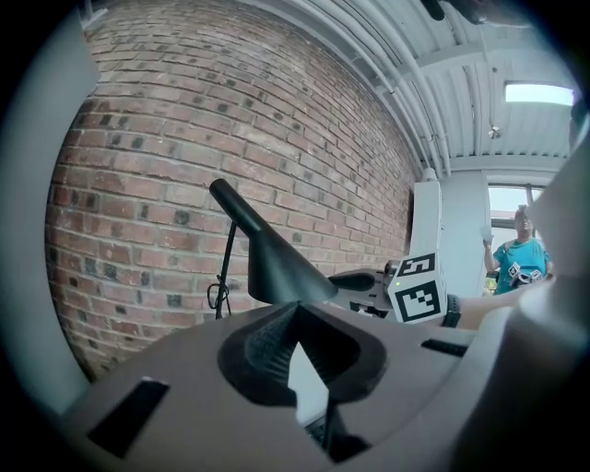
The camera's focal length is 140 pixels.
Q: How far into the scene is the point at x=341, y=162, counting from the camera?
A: Somewhere near 590mm.
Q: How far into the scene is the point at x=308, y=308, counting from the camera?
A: Somewhere near 92mm.
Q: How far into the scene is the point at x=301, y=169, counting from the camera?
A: Somewhere near 479mm.
